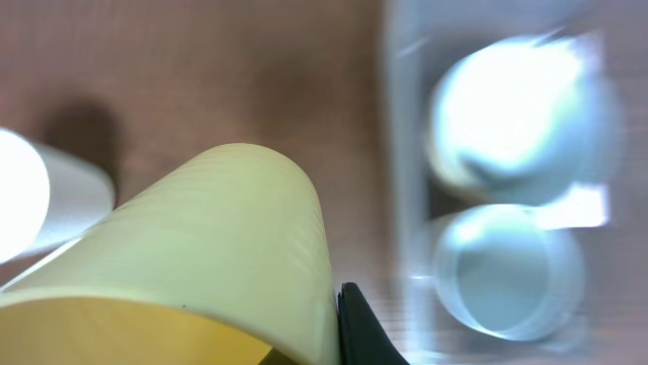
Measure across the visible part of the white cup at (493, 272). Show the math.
Real span ≈ 14.4 cm
Edges: (433, 272), (583, 272)
Span in pixels = 583 - 433 = 150 px
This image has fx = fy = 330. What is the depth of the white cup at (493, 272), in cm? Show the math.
Depth = focal length * real span / span in pixels = 330 * 14.4 / 150 = 31.7 cm
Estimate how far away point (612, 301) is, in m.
0.302
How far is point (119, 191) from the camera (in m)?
0.289
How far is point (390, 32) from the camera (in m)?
0.324
